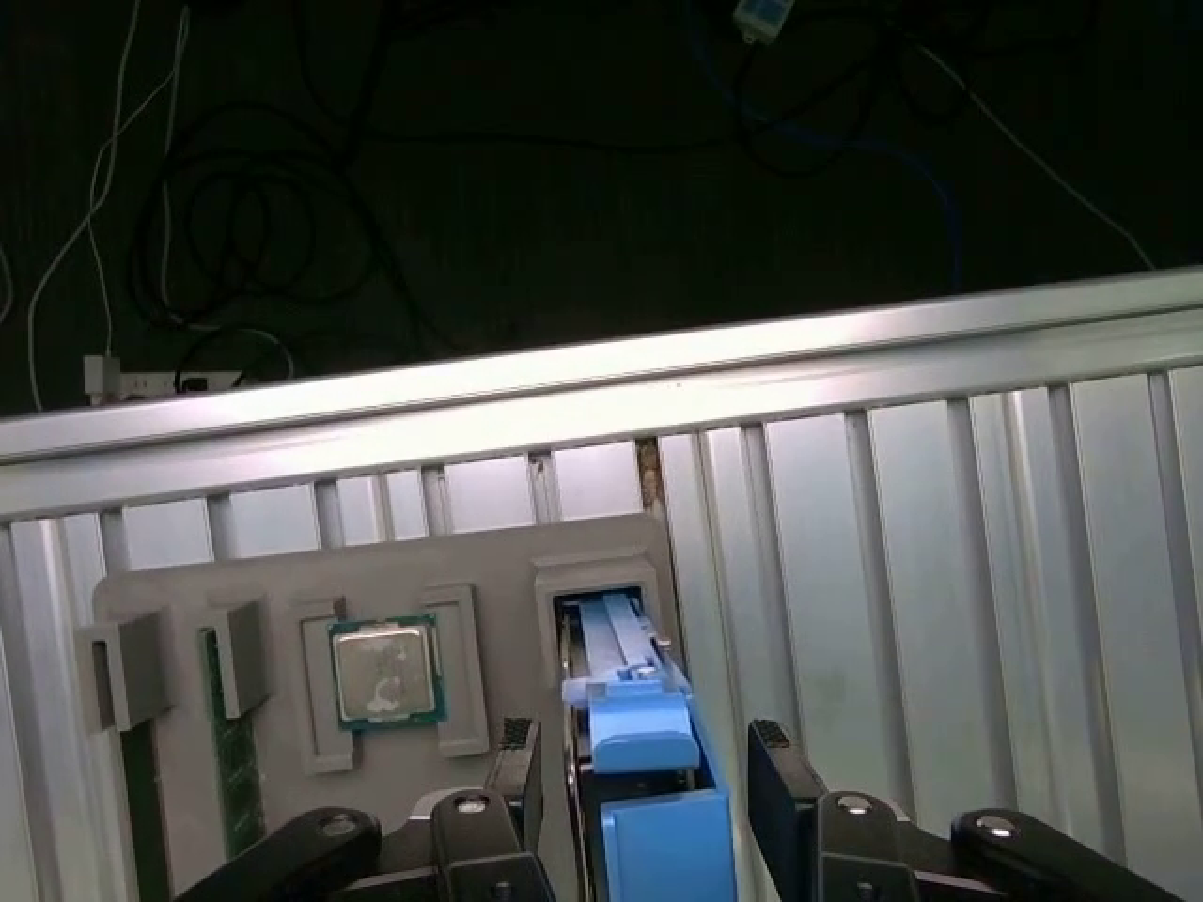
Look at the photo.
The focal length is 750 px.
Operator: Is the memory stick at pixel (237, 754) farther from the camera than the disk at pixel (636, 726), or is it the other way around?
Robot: The memory stick.
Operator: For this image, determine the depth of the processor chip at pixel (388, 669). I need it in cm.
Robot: 25.3 cm.
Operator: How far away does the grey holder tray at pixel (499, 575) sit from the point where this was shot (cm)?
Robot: 26.4 cm.
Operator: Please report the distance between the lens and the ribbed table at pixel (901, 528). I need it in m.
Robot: 0.281 m.
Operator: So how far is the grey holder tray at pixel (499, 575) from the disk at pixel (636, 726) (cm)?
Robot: 14.9 cm.
